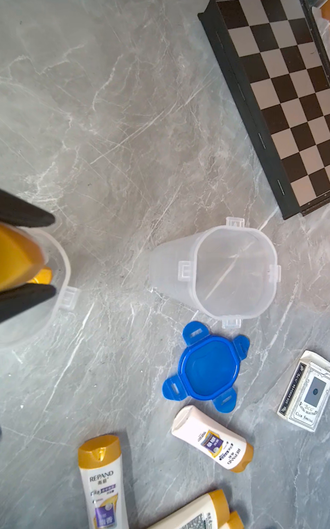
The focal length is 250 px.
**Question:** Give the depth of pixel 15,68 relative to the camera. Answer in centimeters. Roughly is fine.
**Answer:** Pixel 15,68 has a depth from the camera of 27 cm.

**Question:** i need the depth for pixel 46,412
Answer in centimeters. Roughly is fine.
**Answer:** Looking through the camera, pixel 46,412 is about 29 cm away.

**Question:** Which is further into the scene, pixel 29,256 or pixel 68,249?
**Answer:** Between pixel 29,256 and pixel 68,249, the more distant from the lens is pixel 68,249.

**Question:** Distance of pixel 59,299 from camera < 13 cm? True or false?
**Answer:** false

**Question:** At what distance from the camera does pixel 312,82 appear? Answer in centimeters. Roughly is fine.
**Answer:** Seen from the camera, pixel 312,82 lies at a depth of 35 cm.

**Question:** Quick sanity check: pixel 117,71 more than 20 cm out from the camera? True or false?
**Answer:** true

